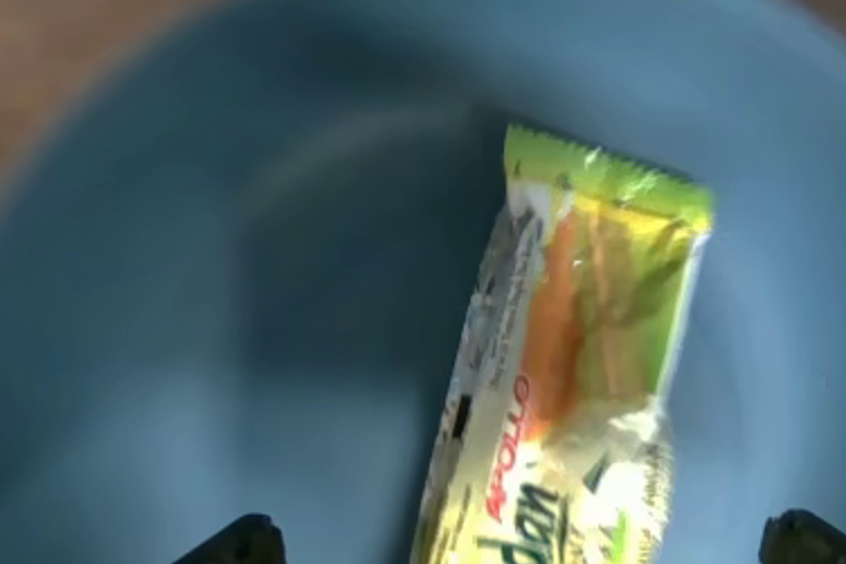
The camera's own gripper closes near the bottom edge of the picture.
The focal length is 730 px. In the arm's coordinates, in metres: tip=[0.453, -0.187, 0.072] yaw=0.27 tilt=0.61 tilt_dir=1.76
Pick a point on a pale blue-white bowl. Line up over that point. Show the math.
Pale blue-white bowl: at (210, 293)
Going straight down, the gripper lands at: (499, 501)
Gap right in the picture ≈ -0.064 m
Gap up in the picture ≈ 0.043 m
Picture right, in the arm's axes = (cos(yaw), sin(yaw)) = (cos(0.27), sin(0.27)) = (0.964, 0.267)
Picture up, in the arm's axes = (-sin(yaw), cos(yaw)) = (-0.267, 0.964)
Move = gap right * picture right + gap up * picture up = -0.064 * (0.964, 0.267) + 0.043 * (-0.267, 0.964) = (-0.073, 0.024) m
Goal = tip + move = (0.453, -0.187) + (-0.073, 0.024) = (0.380, -0.163) m
Distance to move = sqrt((-0.073)^2 + 0.024^2) = 0.077 m
Lined up before moving (within 0.02 m)? 0.077 >= 0.02, so no
